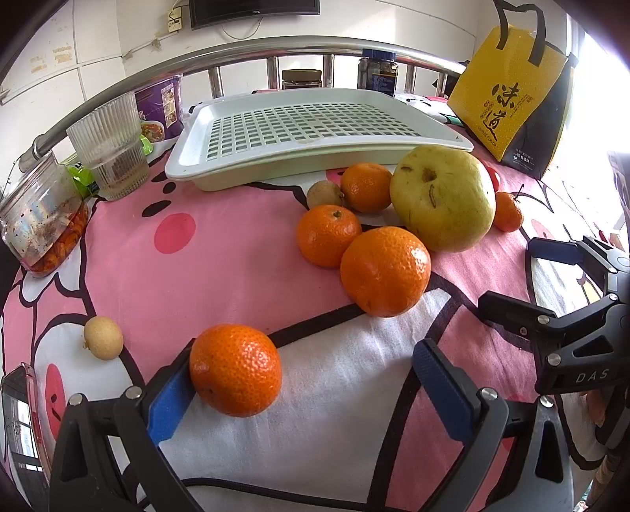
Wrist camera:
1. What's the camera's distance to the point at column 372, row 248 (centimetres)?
10.0 centimetres
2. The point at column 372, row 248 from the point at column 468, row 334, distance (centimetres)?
7.8 centimetres
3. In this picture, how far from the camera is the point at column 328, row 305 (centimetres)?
12.6 centimetres
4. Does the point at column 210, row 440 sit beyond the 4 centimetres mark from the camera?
Yes
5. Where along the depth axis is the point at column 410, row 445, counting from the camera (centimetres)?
8.2 centimetres
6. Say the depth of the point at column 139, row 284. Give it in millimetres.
131 millimetres
